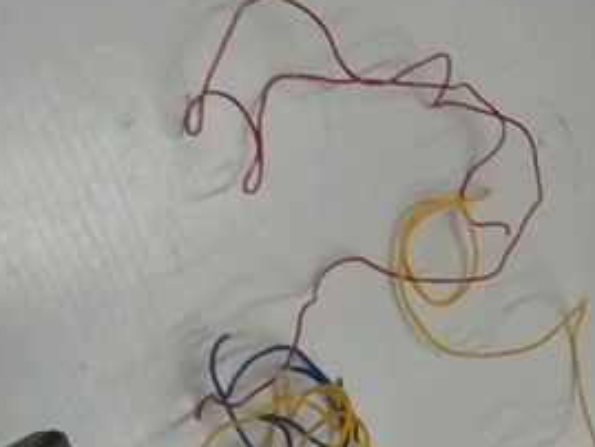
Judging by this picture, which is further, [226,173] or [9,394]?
[226,173]

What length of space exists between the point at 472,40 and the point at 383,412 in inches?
6.09

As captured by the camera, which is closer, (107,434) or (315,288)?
(107,434)

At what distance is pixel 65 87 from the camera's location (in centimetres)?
31.8

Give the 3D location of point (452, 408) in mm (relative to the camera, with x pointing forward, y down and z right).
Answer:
(395, 78, 65)

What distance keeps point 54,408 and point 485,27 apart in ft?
0.743

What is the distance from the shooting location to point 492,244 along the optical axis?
0.404 m

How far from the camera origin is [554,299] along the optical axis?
16.61 inches

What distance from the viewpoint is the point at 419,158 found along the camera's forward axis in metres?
0.385

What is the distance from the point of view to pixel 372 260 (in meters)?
0.375

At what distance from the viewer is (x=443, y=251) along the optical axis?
15.40 inches

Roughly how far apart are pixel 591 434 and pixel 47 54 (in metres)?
0.287

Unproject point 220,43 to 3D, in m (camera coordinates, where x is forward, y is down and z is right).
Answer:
(0.344, -0.061, -0.026)

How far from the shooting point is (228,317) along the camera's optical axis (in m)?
0.346

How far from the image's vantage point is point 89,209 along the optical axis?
32.3 cm

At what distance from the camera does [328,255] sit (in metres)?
0.366

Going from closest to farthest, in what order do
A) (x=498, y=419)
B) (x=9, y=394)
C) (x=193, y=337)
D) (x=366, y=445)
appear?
(x=9, y=394) → (x=193, y=337) → (x=366, y=445) → (x=498, y=419)

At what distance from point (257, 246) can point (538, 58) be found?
0.154 metres

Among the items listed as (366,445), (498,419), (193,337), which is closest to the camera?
(193,337)

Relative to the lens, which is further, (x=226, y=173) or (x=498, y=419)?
(x=498, y=419)

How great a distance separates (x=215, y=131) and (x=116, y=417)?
0.104m

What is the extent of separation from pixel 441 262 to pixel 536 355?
0.068 m

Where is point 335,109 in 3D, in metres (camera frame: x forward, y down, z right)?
(0.366, -0.042, 0.015)
